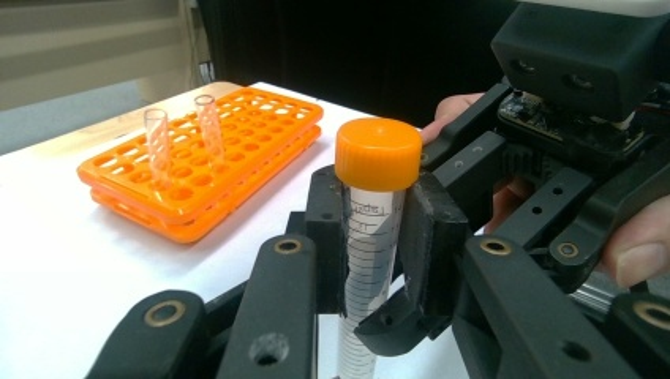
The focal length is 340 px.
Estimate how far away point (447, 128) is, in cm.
14.5
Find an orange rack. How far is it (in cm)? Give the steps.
Pixel: (271, 130)
Edge pixels: (117, 211), (321, 114)
Apparent size = √((321 - 117)² + (211 - 114)²) = 226 px
Actual size ≈ 23.6 cm
Depth = focal length × actual size / apparent size = 340 × 23.6 / 226 = 35.5 cm
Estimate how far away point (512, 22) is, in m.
0.108
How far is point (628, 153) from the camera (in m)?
0.105
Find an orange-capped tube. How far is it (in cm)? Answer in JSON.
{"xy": [378, 147], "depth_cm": 8.2}
